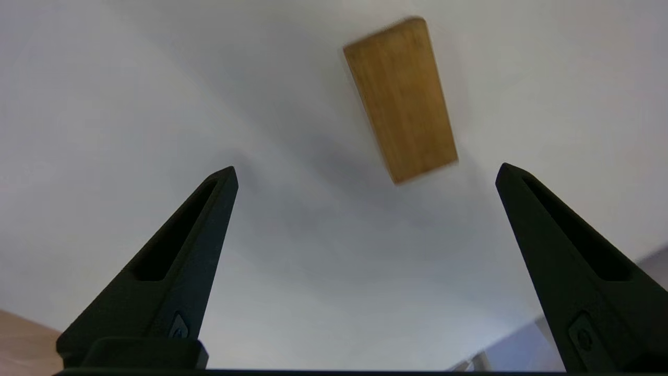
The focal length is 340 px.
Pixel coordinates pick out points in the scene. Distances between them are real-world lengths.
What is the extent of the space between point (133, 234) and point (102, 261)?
36 millimetres

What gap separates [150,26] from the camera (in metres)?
0.18

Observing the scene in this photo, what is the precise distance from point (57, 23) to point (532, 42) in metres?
0.27

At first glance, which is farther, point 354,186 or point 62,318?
point 62,318

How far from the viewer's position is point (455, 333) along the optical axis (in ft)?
1.08

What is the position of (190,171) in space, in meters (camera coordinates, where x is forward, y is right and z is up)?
(0.225, -0.097, 0.012)

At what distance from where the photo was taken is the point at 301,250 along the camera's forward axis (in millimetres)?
265

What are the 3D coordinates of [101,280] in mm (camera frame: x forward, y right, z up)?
(259, -181, -71)

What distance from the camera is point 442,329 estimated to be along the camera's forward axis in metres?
0.32

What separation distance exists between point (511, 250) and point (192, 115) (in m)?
0.27

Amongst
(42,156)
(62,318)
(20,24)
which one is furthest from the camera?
(62,318)

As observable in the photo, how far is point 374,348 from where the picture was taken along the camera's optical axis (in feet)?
1.07

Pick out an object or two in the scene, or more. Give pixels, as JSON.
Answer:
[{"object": "slab", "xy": [401, 98]}]

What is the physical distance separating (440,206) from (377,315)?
121 mm

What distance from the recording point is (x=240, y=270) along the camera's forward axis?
0.27 m

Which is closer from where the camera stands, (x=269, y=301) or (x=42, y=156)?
(x=42, y=156)

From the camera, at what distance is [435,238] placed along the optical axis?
271mm

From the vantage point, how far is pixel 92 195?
0.23 metres
